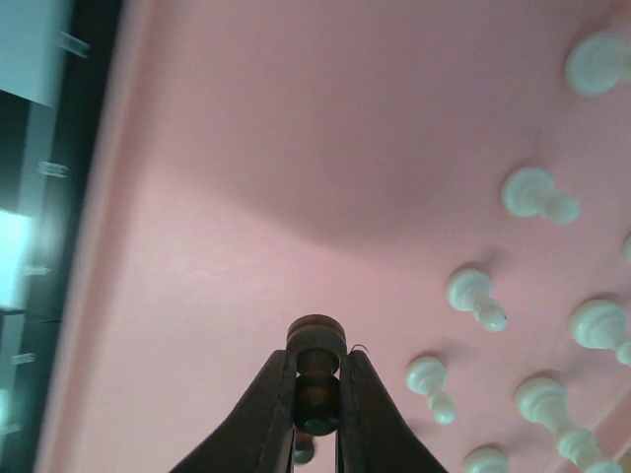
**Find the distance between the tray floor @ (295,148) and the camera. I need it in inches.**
approx. 4.6 in

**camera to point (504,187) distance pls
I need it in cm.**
approx. 12.5 cm

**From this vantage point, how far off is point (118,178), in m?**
approx. 0.109 m

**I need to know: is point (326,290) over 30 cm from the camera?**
no

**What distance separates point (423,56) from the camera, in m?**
approx. 0.110 m

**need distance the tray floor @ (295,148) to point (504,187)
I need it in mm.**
approx. 69 mm

